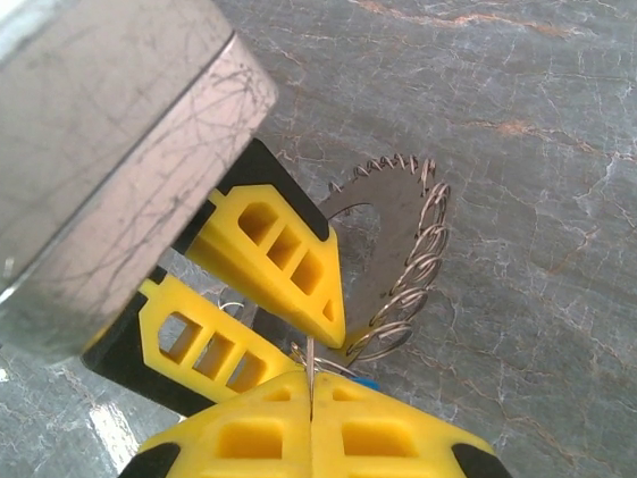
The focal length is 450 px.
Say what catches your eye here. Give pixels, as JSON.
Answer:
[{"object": "keyring", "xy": [395, 232]}]

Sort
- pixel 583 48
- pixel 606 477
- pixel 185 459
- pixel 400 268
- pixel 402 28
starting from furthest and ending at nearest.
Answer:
1. pixel 402 28
2. pixel 583 48
3. pixel 606 477
4. pixel 400 268
5. pixel 185 459

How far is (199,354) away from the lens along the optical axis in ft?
0.362

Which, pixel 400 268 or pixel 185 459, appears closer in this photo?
pixel 185 459

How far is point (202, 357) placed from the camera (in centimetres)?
11.6

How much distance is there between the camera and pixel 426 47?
332 millimetres

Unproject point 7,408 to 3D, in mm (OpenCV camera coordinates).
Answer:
(-174, 95, 247)

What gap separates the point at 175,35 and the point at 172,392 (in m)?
0.082

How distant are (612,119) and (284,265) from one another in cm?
26.4

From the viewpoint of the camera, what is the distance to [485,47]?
32.4cm

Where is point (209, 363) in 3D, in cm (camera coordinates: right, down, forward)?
(-2.8, 3.2, 11.5)

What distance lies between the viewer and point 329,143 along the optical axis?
0.302m

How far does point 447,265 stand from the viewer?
25.0 centimetres

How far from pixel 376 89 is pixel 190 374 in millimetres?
265

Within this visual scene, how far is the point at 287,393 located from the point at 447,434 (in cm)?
2.9

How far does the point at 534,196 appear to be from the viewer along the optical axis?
0.262 meters

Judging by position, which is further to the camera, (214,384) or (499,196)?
(499,196)

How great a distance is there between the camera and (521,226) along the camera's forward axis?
255mm
